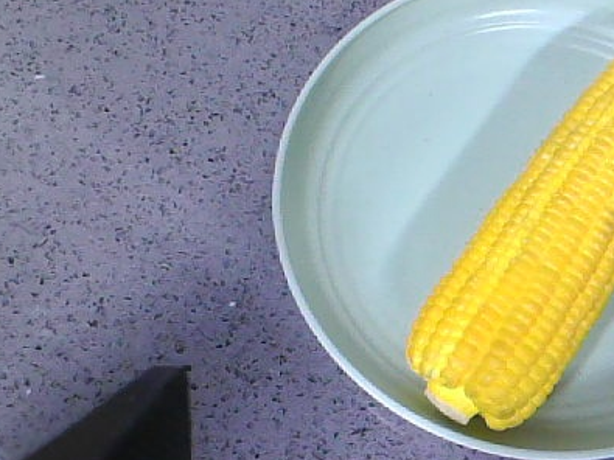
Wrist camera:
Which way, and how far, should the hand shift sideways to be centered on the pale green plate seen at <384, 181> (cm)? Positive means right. -1.1
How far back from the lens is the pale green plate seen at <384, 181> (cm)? 30.5
